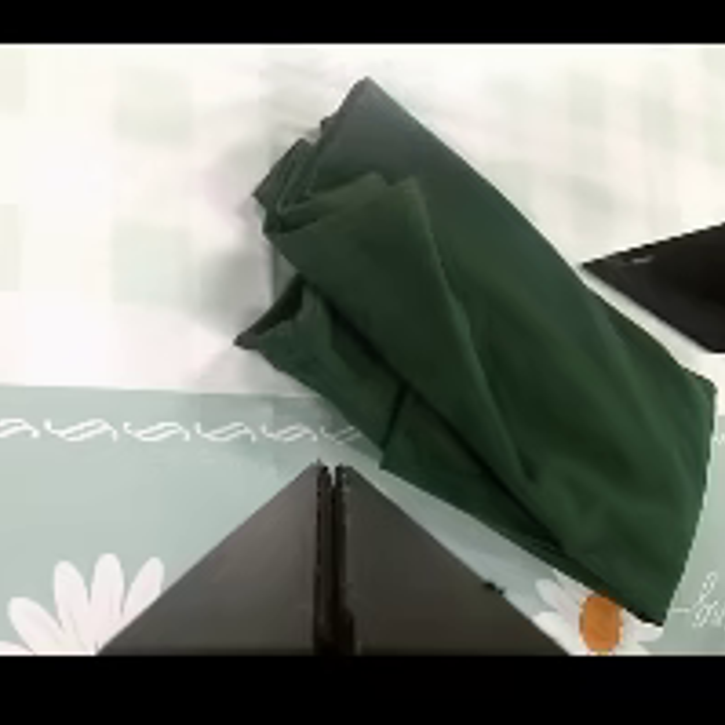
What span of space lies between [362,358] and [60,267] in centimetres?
15.1

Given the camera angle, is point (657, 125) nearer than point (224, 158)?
No

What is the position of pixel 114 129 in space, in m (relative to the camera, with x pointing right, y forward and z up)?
(-0.114, 0.402, 0.108)

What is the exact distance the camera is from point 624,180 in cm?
61.1

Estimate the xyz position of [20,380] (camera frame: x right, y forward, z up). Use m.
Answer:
(-0.143, 0.363, -0.008)

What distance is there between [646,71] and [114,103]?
0.413 metres

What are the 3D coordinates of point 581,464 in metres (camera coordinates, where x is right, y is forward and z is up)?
(0.122, 0.489, -0.057)

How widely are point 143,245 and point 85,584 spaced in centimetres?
15.3

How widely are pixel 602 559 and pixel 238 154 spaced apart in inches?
11.80

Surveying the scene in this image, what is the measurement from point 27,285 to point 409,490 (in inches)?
8.64

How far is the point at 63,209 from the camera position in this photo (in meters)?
0.383

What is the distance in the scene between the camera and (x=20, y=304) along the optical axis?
36.7 cm

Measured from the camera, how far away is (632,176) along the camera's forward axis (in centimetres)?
61.7

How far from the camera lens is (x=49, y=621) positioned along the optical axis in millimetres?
354

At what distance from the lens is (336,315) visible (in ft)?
1.434

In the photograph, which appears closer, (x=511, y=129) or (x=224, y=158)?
(x=224, y=158)

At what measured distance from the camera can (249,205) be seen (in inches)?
17.23

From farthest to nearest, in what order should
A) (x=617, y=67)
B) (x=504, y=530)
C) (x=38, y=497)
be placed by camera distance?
(x=617, y=67) > (x=504, y=530) > (x=38, y=497)

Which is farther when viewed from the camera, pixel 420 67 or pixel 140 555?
pixel 420 67

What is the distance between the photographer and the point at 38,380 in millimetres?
367

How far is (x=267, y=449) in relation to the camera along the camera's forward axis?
42.4cm

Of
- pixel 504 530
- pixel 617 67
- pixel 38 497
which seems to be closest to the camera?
pixel 38 497

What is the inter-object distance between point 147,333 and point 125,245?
0.041 meters
